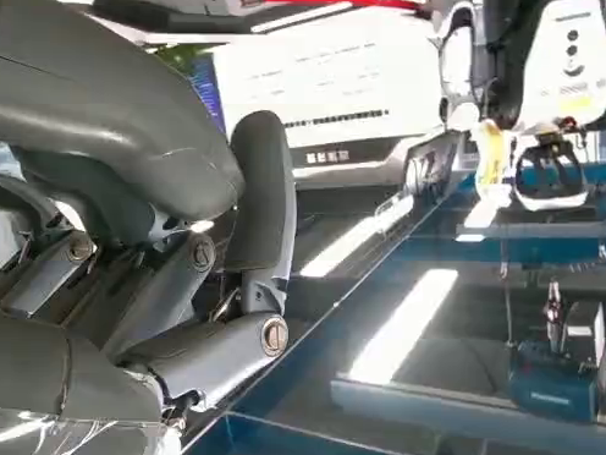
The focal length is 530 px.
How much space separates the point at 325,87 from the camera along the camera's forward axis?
7363 millimetres

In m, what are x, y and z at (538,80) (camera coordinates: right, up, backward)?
(0.701, 0.446, -1.688)

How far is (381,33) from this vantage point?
6896mm

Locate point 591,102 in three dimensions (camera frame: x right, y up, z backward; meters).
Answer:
(0.867, 0.381, -1.714)

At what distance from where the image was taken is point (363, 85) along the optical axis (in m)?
7.149

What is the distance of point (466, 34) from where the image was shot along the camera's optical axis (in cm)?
167.5

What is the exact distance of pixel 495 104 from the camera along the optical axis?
178.9 centimetres

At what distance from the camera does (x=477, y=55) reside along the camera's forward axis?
68.33 inches

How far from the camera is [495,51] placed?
1.760m

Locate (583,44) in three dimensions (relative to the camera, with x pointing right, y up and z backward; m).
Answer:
(0.816, 0.539, -1.659)

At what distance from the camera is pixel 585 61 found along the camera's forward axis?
1673mm

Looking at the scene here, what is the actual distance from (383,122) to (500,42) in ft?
18.140

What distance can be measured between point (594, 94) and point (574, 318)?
767mm

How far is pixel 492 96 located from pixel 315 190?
6005mm

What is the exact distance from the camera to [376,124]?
7.225 metres

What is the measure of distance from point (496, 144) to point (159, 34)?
1.260 metres
